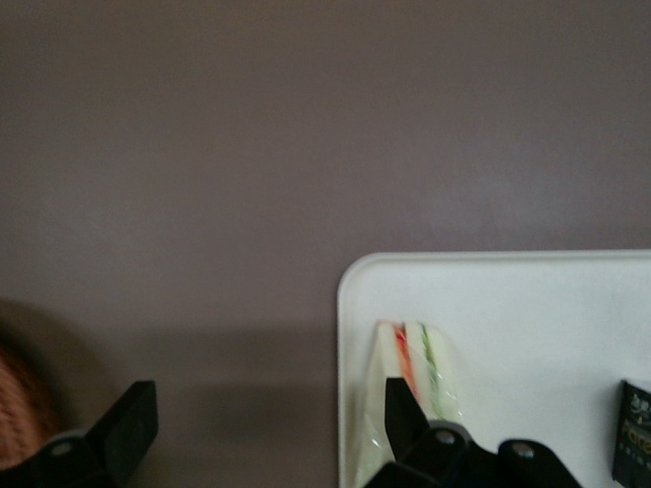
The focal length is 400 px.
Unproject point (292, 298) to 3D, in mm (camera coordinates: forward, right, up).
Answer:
(317, -29, -39)

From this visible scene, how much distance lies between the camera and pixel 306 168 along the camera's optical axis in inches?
12.65

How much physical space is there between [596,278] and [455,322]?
11.2cm

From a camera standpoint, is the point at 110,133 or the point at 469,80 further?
the point at 110,133

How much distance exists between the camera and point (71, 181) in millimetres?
336

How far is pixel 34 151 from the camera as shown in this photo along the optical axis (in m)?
0.34

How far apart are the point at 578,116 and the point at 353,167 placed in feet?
0.59

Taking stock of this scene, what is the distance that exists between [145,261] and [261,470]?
0.634ft

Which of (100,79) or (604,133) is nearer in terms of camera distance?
(604,133)

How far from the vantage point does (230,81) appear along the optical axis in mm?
330

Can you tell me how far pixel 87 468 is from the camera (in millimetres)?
91

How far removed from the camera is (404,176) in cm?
31.5

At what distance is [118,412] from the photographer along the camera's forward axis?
4.63 inches

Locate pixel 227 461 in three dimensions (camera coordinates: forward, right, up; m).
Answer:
(0.314, -0.081, -0.170)

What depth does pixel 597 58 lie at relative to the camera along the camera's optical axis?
30.8 centimetres

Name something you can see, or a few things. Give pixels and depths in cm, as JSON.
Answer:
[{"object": "tray", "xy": [529, 295], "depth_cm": 30.1}, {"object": "sandwich", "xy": [412, 356], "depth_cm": 30.0}, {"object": "basket", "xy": [18, 408], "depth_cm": 26.6}, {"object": "dark packet", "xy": [633, 432], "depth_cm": 27.2}, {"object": "bare brown table", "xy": [306, 133], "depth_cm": 32.3}]

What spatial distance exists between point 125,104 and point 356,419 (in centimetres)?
32.4
